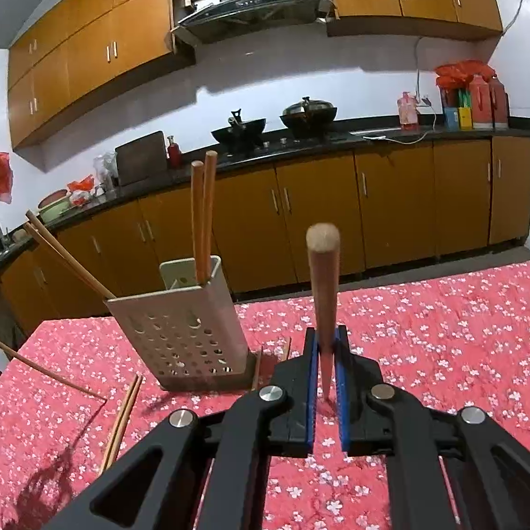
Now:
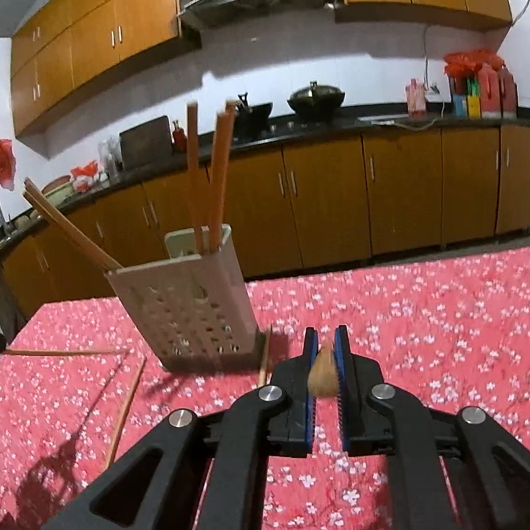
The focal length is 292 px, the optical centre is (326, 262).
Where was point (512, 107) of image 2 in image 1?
[504, 118]
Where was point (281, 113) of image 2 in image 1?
[274, 129]
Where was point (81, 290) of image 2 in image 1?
[79, 306]
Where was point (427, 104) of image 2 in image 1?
[419, 116]
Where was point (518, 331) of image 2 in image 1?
[499, 349]
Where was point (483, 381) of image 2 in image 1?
[461, 399]
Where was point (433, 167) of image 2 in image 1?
[424, 181]
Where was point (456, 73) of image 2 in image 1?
[448, 85]
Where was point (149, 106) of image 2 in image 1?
[145, 121]
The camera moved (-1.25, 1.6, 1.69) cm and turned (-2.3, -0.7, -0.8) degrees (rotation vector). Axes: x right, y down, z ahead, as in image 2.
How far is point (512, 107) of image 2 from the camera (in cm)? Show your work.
Match in image 1: (504, 118)
Lens distortion: too large to triangulate
Depth ≈ 139.1 cm
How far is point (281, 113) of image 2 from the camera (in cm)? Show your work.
Match in image 1: (274, 129)
Lens distortion: too large to triangulate
Depth ≈ 166.5 cm
